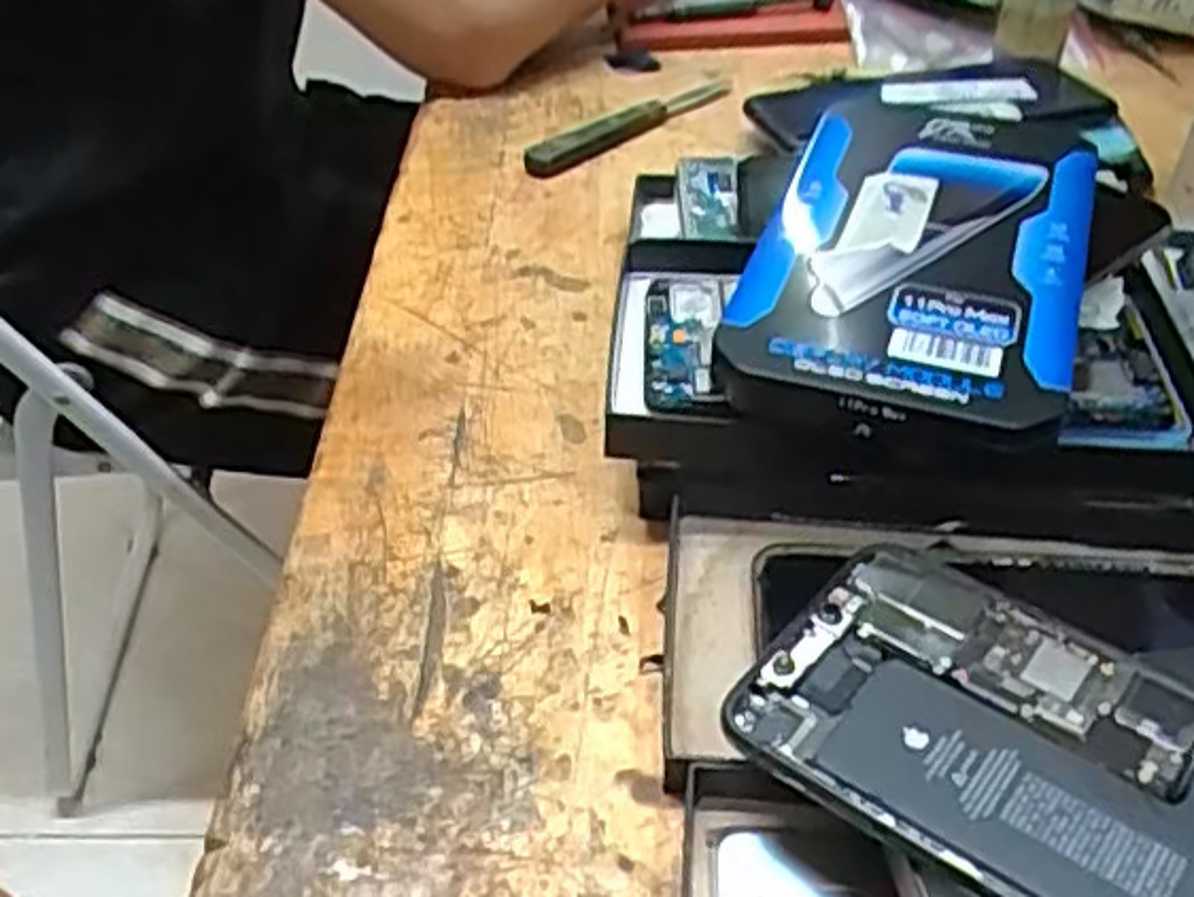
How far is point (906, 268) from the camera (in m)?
0.356
